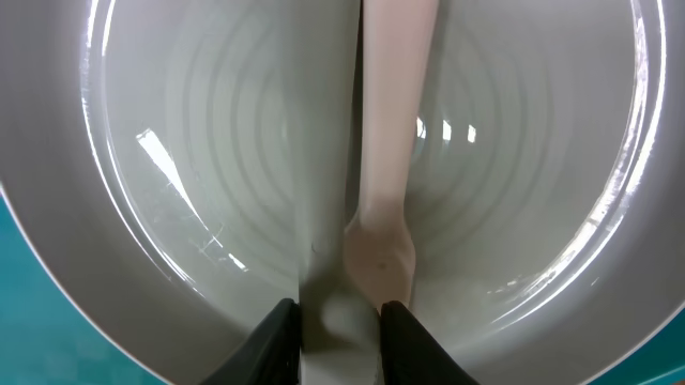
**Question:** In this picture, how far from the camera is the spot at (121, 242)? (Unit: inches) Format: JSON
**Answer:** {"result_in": 3.9}

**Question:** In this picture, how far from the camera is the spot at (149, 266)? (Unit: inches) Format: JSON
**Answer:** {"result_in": 4.1}

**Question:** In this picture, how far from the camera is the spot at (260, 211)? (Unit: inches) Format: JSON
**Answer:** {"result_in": 4.0}

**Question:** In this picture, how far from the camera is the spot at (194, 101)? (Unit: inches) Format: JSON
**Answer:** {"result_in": 3.7}

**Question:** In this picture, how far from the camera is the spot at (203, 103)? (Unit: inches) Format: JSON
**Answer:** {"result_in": 3.6}

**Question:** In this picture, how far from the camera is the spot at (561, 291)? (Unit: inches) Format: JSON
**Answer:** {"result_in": 4.1}

